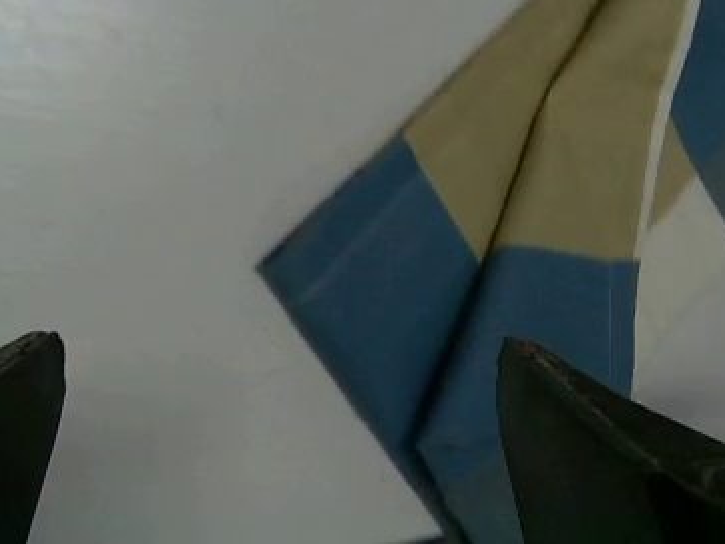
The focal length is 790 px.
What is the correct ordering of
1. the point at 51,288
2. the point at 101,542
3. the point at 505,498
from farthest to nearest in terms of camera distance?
the point at 505,498, the point at 101,542, the point at 51,288

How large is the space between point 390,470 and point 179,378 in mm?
127

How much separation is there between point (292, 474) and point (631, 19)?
30.0 cm

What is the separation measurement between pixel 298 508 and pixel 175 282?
0.124m

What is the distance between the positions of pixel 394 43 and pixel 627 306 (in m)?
0.213

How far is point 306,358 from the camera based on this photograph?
0.352 meters

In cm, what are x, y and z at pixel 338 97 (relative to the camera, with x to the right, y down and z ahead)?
(-1.1, -7.7, 34.5)

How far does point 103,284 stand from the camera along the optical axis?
11.55 inches

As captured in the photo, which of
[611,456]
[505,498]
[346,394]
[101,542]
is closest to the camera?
[611,456]

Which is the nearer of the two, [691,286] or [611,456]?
[611,456]

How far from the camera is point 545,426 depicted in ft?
0.394

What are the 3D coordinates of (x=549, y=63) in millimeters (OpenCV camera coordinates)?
(98, -110, 421)

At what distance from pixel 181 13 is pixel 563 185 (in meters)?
0.230

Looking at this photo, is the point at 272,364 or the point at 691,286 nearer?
the point at 272,364

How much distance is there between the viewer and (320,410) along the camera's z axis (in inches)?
14.18

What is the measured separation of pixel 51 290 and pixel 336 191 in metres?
0.130

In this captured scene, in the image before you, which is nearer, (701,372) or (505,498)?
(505,498)

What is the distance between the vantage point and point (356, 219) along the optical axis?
0.356 metres

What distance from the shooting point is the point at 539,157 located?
0.421 meters

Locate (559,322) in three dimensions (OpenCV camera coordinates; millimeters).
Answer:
(105, 27, 433)

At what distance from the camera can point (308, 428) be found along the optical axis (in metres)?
0.358

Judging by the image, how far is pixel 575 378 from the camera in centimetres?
11.9

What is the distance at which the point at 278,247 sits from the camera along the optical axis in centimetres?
33.7
